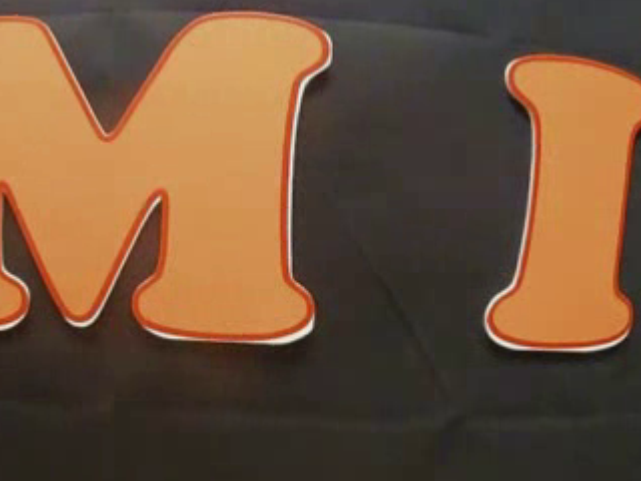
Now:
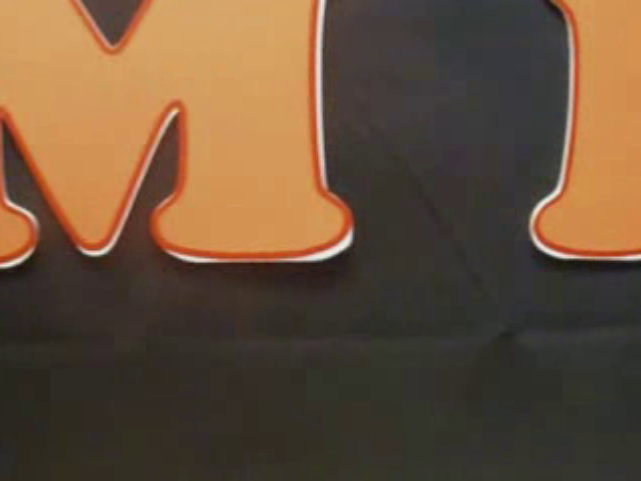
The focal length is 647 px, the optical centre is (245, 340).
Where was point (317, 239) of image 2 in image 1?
[281, 324]
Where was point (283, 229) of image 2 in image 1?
[250, 314]
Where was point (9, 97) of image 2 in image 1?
[11, 173]
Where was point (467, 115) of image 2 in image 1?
[429, 209]
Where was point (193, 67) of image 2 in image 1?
[177, 158]
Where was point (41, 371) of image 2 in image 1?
[22, 426]
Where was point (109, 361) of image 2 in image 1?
[85, 421]
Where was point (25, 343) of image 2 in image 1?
[10, 399]
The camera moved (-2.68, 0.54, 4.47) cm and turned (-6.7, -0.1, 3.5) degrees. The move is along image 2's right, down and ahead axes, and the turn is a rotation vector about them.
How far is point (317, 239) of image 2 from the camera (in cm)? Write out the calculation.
In image 1: (281, 324)
Lens distortion: too large to triangulate
Depth by eye ≈ 49.0 cm
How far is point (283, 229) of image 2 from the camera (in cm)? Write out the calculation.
In image 1: (250, 314)
Lens distortion: too large to triangulate
Depth by eye ≈ 48.6 cm
